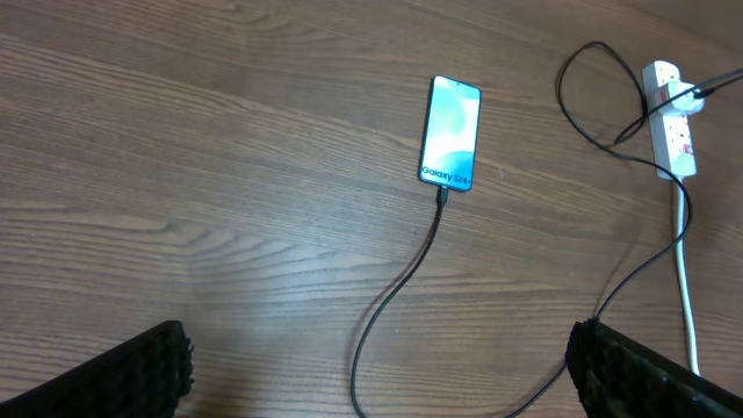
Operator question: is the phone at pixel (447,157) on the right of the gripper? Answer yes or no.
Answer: yes
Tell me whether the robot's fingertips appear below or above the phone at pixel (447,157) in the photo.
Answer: In the photo, the robot's fingertips are below the phone at pixel (447,157).
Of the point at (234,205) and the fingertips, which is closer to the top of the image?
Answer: The point at (234,205) is nearer the top of the image than the fingertips.
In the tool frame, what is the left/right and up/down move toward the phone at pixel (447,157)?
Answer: It's 99 mm to the right and 86 mm down in the gripper's frame.
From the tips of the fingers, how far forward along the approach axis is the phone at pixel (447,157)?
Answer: Around 411 mm to go.
